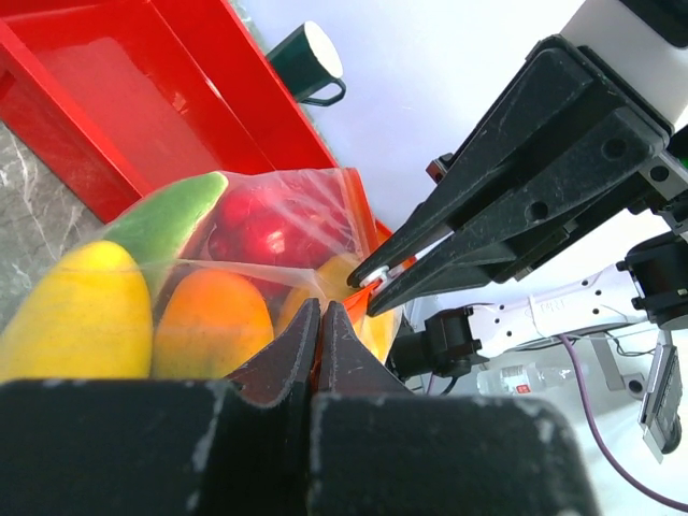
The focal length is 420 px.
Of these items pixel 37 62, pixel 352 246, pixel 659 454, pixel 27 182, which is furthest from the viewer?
pixel 659 454

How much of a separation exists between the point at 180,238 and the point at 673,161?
8.11 inches

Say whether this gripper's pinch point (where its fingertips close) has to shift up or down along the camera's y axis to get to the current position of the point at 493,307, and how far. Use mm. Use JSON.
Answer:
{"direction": "down", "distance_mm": 45}

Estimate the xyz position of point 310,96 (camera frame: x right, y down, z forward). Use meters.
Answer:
(-0.047, -0.237, 0.605)

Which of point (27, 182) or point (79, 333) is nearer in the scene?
point (79, 333)

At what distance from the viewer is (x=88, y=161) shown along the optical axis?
0.30 meters

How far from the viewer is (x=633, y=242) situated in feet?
2.35

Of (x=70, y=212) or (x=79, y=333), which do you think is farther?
(x=70, y=212)

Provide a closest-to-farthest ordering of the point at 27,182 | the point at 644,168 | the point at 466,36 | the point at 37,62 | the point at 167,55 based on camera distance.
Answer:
the point at 644,168
the point at 37,62
the point at 27,182
the point at 167,55
the point at 466,36

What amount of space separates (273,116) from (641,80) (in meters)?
0.44

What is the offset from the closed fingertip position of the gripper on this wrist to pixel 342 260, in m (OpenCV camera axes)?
(0.006, -0.018, 0.054)

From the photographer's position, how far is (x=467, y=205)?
180mm

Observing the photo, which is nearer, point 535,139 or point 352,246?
point 535,139

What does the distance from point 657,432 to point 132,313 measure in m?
0.85

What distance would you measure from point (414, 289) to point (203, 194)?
0.371ft

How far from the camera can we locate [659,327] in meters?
0.45

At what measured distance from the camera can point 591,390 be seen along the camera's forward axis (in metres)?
0.90

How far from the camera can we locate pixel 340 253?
206 mm

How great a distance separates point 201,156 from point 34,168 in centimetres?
17.4

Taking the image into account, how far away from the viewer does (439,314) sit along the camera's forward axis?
593 millimetres

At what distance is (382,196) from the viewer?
837 millimetres

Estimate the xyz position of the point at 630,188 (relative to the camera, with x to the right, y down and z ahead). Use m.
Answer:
(0.118, -0.030, 0.171)

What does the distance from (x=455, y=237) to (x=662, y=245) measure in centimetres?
40.4

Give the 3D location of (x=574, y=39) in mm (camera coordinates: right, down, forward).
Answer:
(89, -85, 160)

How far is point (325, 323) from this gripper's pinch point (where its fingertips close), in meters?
0.03

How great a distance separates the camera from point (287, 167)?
567 mm

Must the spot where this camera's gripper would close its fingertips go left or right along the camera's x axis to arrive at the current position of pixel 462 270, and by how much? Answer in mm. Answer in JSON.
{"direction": "right", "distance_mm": 63}
